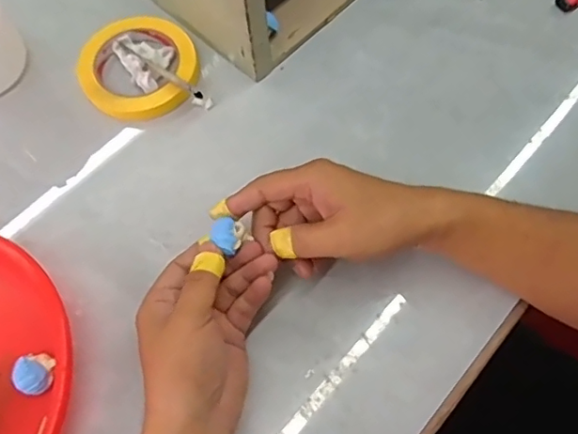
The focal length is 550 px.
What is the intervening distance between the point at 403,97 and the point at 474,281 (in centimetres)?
19.2

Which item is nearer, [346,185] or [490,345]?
[346,185]

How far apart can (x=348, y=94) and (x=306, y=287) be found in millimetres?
201

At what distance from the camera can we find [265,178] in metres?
0.400

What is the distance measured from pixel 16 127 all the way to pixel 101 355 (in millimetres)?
250

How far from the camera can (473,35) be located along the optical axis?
55.0cm

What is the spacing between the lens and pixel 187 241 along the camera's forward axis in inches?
18.95

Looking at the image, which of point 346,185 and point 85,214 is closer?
point 346,185

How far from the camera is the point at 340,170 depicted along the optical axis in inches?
15.45

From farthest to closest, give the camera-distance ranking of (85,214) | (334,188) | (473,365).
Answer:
(85,214) > (473,365) > (334,188)

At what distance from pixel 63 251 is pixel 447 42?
41.2 centimetres

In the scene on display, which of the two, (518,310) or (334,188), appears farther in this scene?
(518,310)

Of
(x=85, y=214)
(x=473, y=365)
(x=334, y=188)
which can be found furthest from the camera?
(x=85, y=214)

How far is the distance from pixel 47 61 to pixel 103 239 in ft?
0.675

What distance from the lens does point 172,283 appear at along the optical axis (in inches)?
16.10

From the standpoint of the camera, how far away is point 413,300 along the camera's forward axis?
44.7 cm

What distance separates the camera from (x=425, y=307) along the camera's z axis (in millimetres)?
445

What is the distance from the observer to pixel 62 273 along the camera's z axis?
1.542 ft

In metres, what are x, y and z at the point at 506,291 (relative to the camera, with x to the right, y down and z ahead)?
(0.180, 0.062, 0.439)

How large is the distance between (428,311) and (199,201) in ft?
0.714

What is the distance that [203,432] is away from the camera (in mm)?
355

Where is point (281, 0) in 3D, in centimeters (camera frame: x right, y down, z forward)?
(-0.5, -22.2, 56.7)

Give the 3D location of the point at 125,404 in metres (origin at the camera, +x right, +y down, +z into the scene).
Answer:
(-0.122, 0.143, 0.432)
